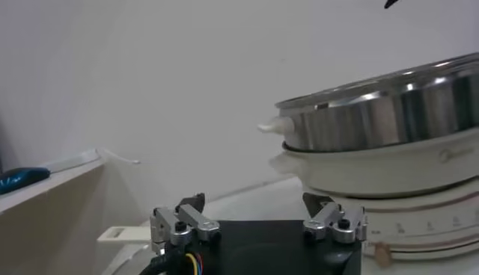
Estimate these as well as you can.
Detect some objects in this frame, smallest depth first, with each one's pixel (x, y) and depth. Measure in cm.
- white plastic handle: [278, 125]; 36.1 cm
- white plastic handle: [284, 163]; 36.6 cm
- blue computer mouse: [11, 180]; 44.7 cm

